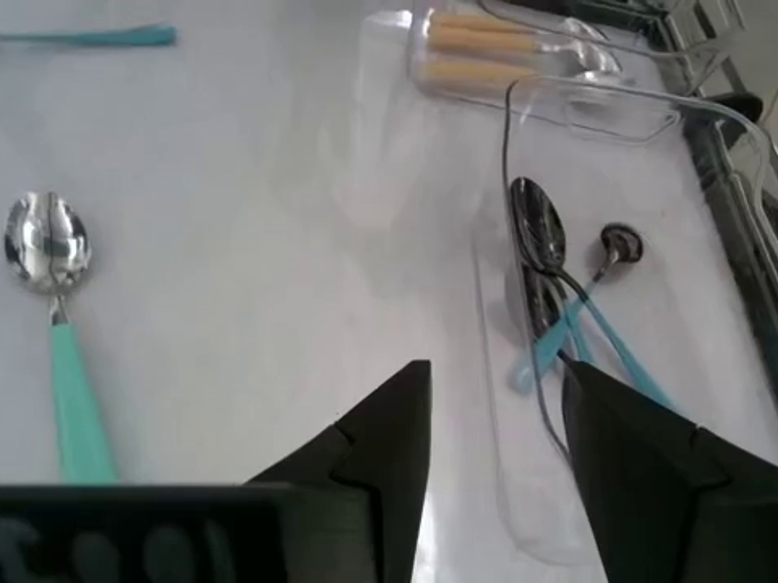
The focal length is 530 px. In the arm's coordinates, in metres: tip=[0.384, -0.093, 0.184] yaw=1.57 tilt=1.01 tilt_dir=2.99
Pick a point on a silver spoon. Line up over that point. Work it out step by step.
Silver spoon: at (47, 250)
Where the gripper would land: (378, 549)
Error right in the image ≈ -0.198 m
Error up in the image ≈ 0.142 m
Image right, in the arm's axes = (cos(yaw), sin(yaw)) = (cos(1.57), sin(1.57)) = (0.001, 1.000)
Image up, in the arm's axes = (-sin(yaw), cos(yaw)) = (-1.000, 0.001)
Move = error right · image right + error up · image up = -0.198 · (0.001, 1.000) + 0.142 · (-1.000, 0.001) = (-0.142, -0.198) m
Target = tip + move = (0.384, -0.093) + (-0.142, -0.198) = (0.242, -0.291) m
Length of the move = √((-0.142)² + (-0.198)²) = 0.244 m
Lined up before the move (within 0.02 m)? 0.244 ≥ 0.02, so no
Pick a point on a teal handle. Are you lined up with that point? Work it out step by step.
Teal handle: at (88, 460)
Where the gripper would land: (378, 549)
Error right in the image ≈ -0.136 m
Error up in the image ≈ 0.030 m
Image right, in the arm's axes = (cos(yaw), sin(yaw)) = (cos(1.57), sin(1.57)) = (0.001, 1.000)
Image up, in the arm's axes = (-sin(yaw), cos(yaw)) = (-1.000, 0.001)
Move = error right · image right + error up · image up = -0.136 · (0.001, 1.000) + 0.030 · (-1.000, 0.001) = (-0.030, -0.136) m
Target = tip + move = (0.384, -0.093) + (-0.030, -0.136) = (0.354, -0.229) m
Length of the move = √((-0.030)² + (-0.136)²) = 0.139 m
Lined up (within 0.02 m)? 0.139 ≥ 0.02, so no
